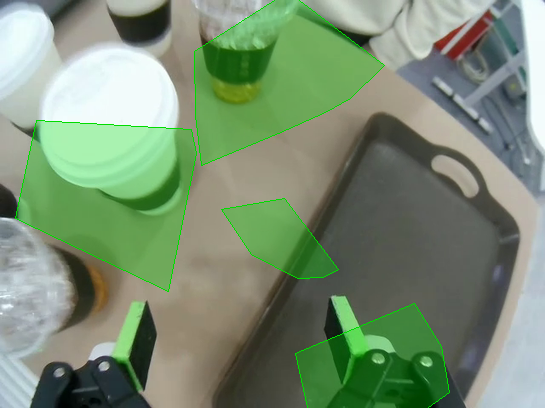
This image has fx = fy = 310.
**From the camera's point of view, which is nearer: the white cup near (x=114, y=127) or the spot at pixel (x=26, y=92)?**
the white cup near (x=114, y=127)

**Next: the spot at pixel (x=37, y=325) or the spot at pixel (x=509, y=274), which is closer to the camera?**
the spot at pixel (x=37, y=325)

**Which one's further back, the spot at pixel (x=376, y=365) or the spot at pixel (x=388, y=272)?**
the spot at pixel (x=388, y=272)

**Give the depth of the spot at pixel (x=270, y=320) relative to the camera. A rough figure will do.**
about 29 centimeters

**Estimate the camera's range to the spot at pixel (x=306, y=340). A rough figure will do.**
about 30 centimeters

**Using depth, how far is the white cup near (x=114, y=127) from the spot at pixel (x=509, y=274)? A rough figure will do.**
about 47 centimeters

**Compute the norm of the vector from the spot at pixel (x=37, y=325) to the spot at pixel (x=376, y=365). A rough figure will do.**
about 18 centimeters

